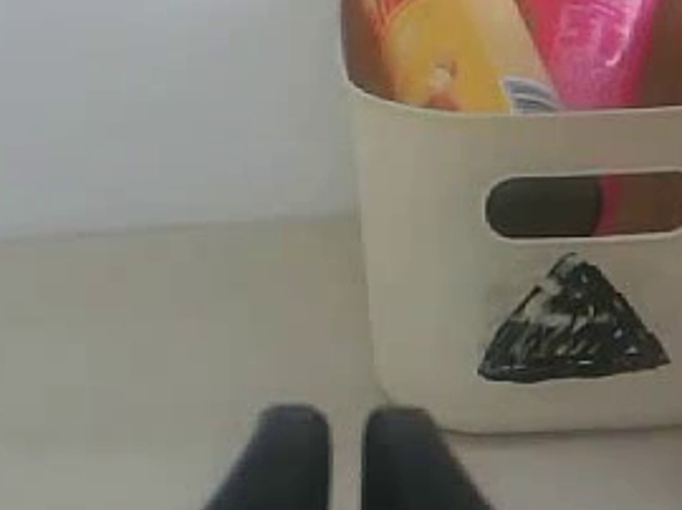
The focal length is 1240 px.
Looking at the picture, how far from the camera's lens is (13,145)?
0.666 metres

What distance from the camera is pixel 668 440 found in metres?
0.497

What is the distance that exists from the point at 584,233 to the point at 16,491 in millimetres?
241

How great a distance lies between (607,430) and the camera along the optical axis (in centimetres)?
50.4

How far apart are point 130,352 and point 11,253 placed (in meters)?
0.144

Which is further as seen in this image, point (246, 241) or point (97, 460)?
point (246, 241)

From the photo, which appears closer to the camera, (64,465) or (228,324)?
(64,465)

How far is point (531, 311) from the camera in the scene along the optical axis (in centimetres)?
46.8

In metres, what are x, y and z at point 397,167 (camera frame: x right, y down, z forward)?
(0.021, -0.032, 0.453)

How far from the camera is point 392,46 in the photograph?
52.7cm

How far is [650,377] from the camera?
484 millimetres

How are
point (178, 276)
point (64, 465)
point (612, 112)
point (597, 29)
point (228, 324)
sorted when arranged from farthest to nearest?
point (178, 276), point (228, 324), point (597, 29), point (64, 465), point (612, 112)

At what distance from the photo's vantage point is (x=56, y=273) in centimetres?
66.8

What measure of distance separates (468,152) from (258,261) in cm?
25.3

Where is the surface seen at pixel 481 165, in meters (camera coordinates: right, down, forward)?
(0.050, -0.032, 0.438)

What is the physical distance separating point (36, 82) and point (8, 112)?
0.077 feet

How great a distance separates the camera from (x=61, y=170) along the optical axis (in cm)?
67.6

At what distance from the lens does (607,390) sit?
0.486 meters

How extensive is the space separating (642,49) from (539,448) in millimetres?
198

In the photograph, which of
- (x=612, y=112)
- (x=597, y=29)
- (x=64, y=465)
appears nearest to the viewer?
(x=612, y=112)

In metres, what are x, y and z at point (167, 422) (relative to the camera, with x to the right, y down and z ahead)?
(-0.073, 0.071, 0.529)

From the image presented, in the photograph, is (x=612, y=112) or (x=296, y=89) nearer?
(x=612, y=112)

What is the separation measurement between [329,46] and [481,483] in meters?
0.268
